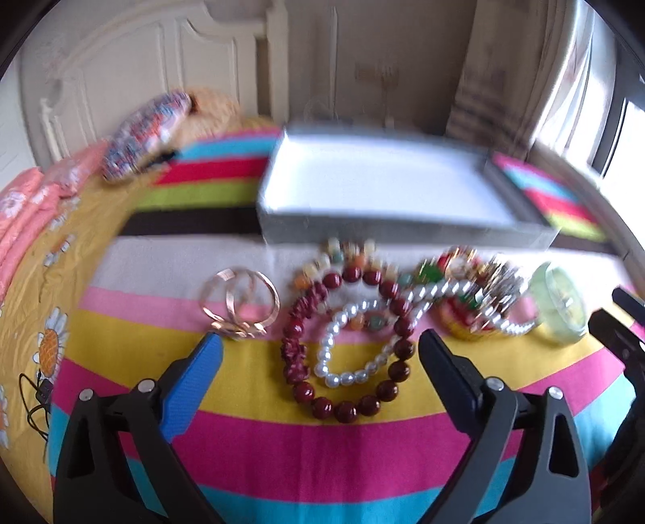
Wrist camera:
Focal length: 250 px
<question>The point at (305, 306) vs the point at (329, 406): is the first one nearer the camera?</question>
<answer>No</answer>
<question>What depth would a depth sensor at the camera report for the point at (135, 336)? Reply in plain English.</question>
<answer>The estimated depth of the point at (135, 336) from the camera is 12.6 cm.</answer>
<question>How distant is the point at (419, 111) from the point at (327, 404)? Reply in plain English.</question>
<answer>The point at (327, 404) and the point at (419, 111) sit about 114.0 cm from each other.</answer>
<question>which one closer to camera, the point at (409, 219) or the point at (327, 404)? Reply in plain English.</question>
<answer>Measured from the camera, the closer of the point at (409, 219) and the point at (327, 404) is the point at (327, 404).</answer>
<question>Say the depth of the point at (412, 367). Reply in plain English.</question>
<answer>The estimated depth of the point at (412, 367) from the camera is 12.3 cm.</answer>
